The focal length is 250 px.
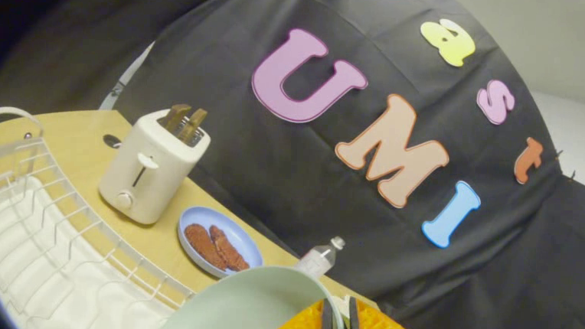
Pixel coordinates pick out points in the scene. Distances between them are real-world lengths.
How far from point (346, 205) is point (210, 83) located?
2.079ft

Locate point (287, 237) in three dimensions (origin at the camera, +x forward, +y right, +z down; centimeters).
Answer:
(79.6, -2.2, 27.3)

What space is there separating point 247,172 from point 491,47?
3.868ft

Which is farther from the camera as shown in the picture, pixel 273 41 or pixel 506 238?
pixel 506 238

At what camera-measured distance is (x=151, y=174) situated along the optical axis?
36.0cm

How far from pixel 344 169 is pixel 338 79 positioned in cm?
33.1

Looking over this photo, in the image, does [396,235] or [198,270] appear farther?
[396,235]

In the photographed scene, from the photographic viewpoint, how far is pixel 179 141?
405mm

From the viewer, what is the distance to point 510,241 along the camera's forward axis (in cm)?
83.7

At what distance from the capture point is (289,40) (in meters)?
0.720

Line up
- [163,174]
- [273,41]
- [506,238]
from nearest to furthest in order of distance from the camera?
[163,174] → [273,41] → [506,238]

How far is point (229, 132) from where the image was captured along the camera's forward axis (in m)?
0.753

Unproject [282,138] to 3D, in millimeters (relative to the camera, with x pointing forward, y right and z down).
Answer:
(758, -33, -92)

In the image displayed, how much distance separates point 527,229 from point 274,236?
48.80 inches

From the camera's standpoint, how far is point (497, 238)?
811 millimetres

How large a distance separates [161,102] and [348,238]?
82.7 centimetres

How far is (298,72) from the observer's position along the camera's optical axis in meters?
0.735

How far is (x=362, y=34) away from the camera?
721 mm

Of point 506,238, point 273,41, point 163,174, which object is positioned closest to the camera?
point 163,174

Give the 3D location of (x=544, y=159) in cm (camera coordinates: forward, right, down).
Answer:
(79.7, 125.9, -10.6)

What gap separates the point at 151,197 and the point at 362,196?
2.046 feet

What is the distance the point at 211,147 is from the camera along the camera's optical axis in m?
0.757
